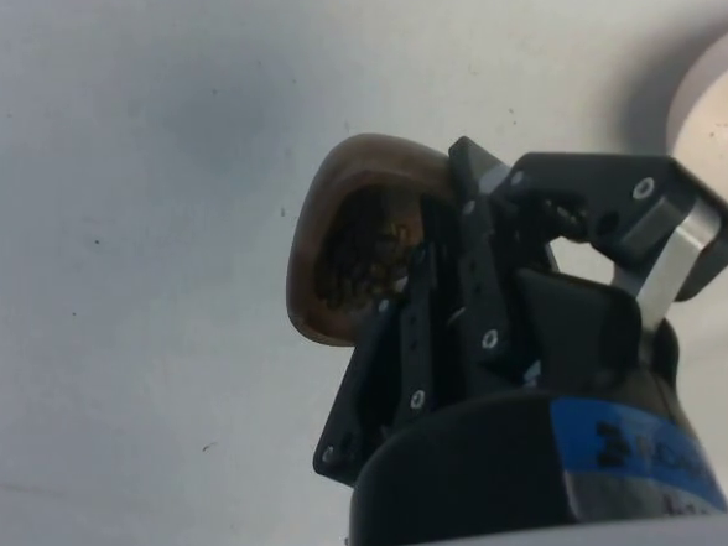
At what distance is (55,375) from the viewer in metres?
0.546

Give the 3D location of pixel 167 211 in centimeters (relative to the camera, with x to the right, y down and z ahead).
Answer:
(-11.6, -3.7, 45.0)

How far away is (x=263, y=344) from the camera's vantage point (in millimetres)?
532

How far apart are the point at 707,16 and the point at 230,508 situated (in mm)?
538

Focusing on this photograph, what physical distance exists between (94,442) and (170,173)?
0.908 ft

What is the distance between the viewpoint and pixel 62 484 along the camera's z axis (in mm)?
642

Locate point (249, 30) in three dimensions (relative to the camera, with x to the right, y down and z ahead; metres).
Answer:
(-0.056, -0.119, 0.375)

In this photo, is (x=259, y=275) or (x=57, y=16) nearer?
(x=57, y=16)

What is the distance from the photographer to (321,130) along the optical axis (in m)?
0.415

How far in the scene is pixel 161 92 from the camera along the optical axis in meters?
0.397

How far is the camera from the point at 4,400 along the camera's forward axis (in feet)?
1.845

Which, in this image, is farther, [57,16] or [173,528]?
[173,528]

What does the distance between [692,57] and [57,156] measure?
1.126 feet

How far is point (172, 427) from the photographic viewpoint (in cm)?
59.3

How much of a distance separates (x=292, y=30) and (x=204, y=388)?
0.290 m

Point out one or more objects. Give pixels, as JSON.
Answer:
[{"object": "cup", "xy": [344, 247]}]

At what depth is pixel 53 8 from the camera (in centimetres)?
36.5

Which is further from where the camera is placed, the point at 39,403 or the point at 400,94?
the point at 39,403
